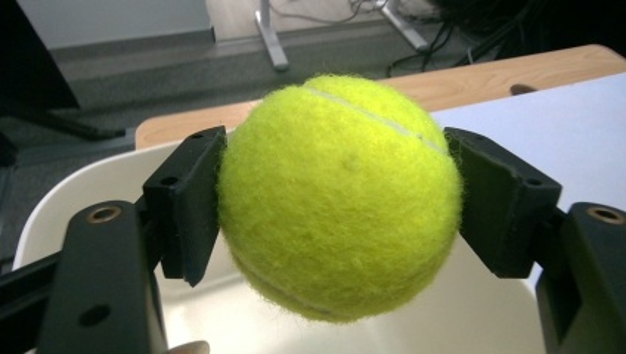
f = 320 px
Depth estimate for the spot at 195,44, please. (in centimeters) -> 162.3 cm.
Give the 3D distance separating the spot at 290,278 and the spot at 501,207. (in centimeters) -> 5.7 cm.
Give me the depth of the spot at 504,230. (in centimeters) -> 8.2 cm.
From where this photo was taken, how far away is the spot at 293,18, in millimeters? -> 1857 mm.
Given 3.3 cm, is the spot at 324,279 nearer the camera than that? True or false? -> False.
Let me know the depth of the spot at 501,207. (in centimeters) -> 8.2 cm.
